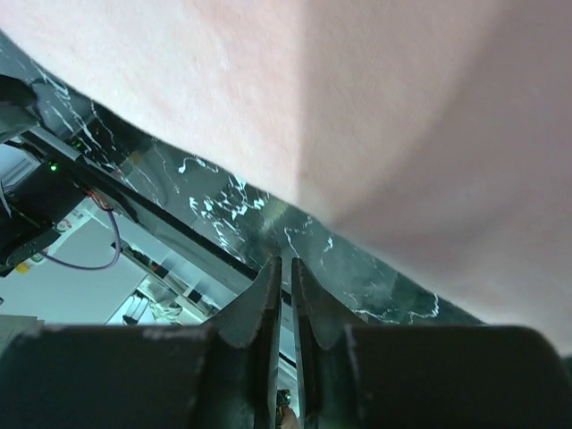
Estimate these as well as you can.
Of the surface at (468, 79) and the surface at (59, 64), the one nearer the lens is the surface at (468, 79).
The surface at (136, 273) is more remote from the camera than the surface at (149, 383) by 208.5 cm.
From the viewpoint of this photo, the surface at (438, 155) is 8.8 cm away.
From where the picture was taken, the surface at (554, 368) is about 3.2 cm away.
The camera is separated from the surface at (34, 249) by 40.9 cm.
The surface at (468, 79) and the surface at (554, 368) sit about 5.6 cm from each other.
